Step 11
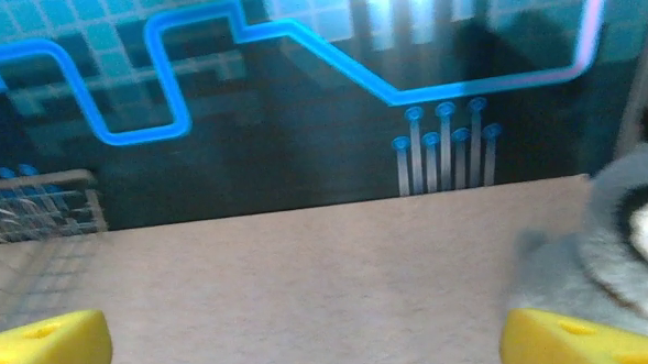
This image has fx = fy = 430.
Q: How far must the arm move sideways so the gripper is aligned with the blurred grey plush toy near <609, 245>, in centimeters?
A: 18.6 cm to the right
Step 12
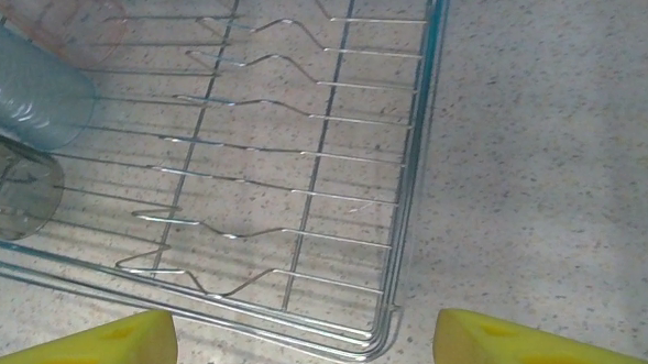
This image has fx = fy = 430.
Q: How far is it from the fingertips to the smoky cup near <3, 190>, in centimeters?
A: 36.4 cm
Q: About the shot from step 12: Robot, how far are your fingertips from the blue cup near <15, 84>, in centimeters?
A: 34.3 cm
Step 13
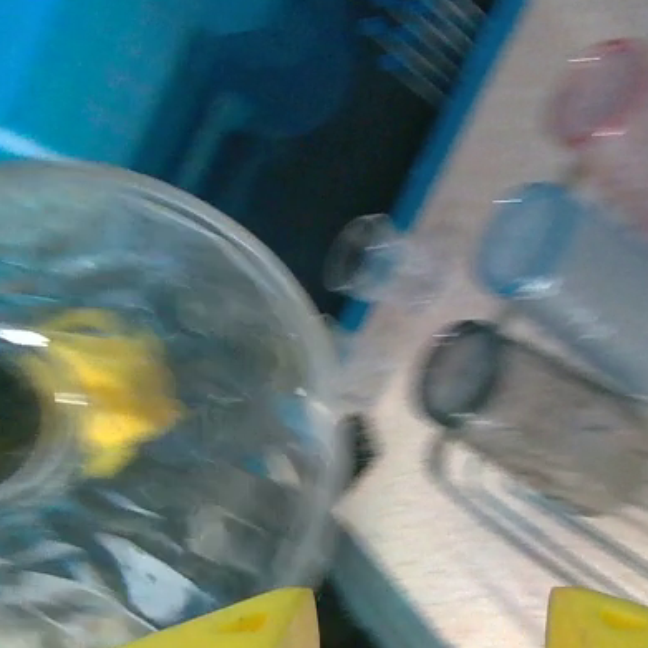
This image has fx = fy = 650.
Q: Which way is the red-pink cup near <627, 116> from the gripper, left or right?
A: Right
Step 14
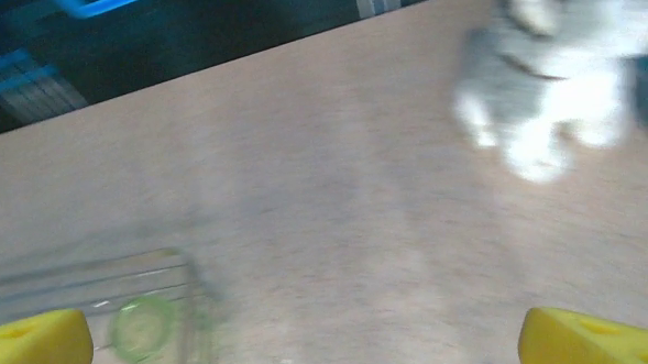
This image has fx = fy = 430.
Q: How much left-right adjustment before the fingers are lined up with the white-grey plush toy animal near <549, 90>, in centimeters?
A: 20.4 cm to the right
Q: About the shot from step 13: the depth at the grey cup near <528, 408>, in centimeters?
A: 36.3 cm
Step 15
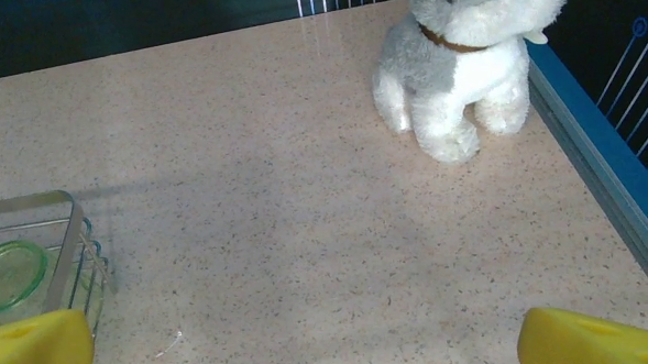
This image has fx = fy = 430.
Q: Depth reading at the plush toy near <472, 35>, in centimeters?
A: 33.6 cm
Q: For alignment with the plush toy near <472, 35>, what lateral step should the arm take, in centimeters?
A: 13.5 cm to the right
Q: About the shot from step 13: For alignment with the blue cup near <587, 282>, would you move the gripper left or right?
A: Right
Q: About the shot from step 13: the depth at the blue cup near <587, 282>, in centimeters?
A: 33.4 cm
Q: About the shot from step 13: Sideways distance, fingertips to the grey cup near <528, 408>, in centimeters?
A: 5.7 cm to the right
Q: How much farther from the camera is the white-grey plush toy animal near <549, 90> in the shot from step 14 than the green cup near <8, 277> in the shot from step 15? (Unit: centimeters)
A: 4.7 cm
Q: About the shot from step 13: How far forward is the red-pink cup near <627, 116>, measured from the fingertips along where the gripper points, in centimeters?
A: 27.7 cm
